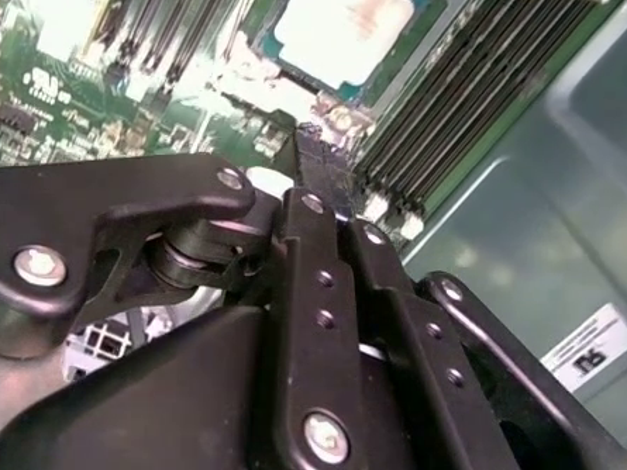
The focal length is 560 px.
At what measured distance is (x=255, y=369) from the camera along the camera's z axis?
0.077 metres

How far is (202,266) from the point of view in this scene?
0.110 m

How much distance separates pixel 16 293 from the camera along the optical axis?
6.2 centimetres

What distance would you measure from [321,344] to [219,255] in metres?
0.039

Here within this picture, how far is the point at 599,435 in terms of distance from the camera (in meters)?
0.101

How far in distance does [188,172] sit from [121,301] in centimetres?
2.7

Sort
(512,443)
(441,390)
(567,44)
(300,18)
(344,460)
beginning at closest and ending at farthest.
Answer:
(344,460) < (441,390) < (512,443) < (300,18) < (567,44)

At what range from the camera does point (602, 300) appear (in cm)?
17.9

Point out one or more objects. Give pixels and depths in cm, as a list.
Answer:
- cpu [358,7]: 21.0 cm

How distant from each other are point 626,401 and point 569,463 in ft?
0.255

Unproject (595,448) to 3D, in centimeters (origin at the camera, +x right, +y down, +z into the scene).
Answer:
(4.6, 3.5, 9.6)

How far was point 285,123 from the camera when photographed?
244 millimetres

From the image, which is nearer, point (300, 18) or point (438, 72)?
point (300, 18)

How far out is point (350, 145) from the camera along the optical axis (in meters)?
0.243

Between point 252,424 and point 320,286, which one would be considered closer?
point 252,424

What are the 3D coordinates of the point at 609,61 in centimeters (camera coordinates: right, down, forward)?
(11.5, -6.8, 22.5)

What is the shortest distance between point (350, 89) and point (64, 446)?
0.199m

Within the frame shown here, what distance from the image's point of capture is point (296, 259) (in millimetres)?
95
